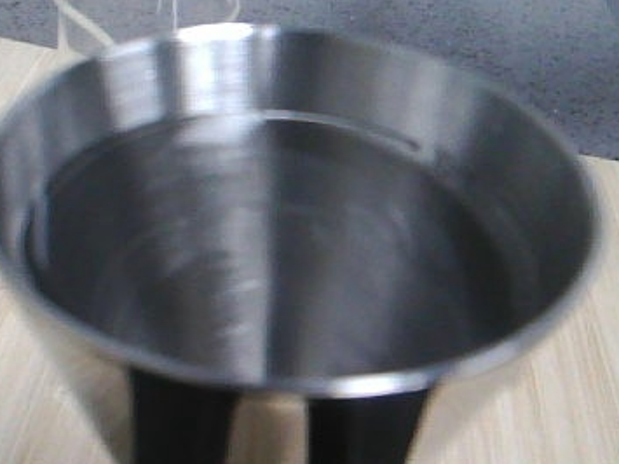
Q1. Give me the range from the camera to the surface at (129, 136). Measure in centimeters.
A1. Approx. 9.5 cm

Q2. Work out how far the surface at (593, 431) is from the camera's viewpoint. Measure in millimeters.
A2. Approx. 235 mm

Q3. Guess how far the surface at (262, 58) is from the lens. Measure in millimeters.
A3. Approx. 100 mm

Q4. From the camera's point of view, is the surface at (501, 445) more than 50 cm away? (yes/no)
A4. No

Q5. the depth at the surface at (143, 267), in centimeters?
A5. Approx. 9.8 cm

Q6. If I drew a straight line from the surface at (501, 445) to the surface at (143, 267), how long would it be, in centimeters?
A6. Approx. 15.1 cm

